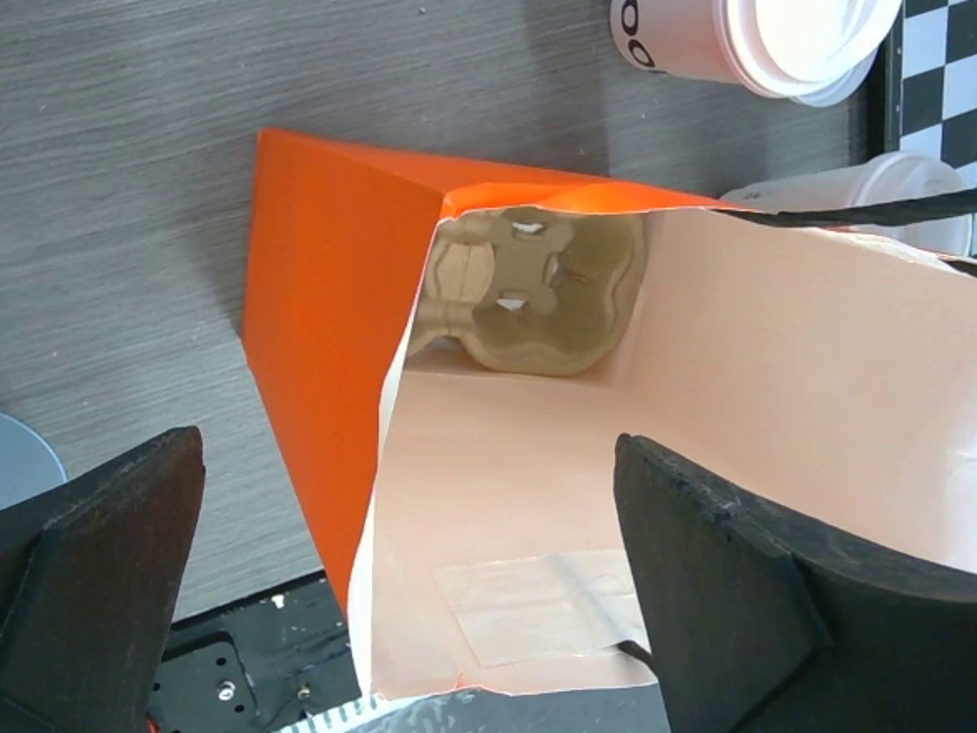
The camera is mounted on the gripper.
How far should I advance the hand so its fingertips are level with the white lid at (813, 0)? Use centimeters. 22.9 cm
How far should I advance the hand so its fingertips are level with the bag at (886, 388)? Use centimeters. 8.0 cm
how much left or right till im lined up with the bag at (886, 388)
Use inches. 7.0 in right
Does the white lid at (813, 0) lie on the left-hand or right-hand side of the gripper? right
